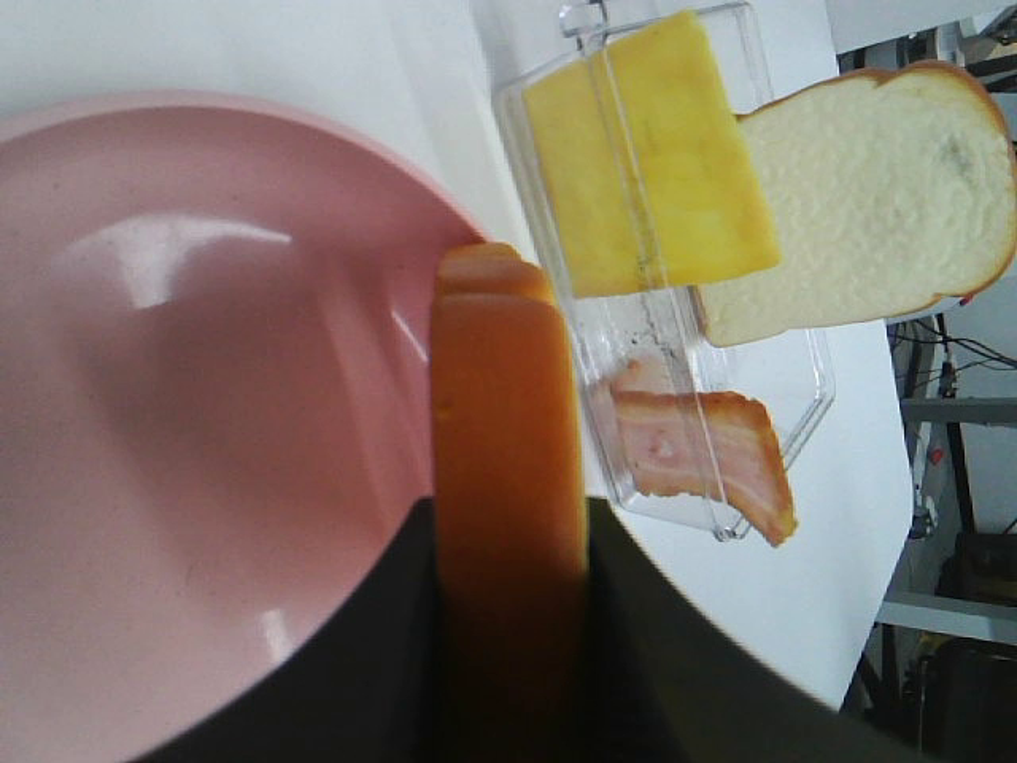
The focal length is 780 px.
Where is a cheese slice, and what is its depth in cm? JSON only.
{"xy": [658, 202], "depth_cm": 25.3}
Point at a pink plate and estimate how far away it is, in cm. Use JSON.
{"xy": [216, 261], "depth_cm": 18.8}
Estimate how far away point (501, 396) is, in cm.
8.7
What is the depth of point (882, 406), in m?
0.621
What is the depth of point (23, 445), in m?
0.156
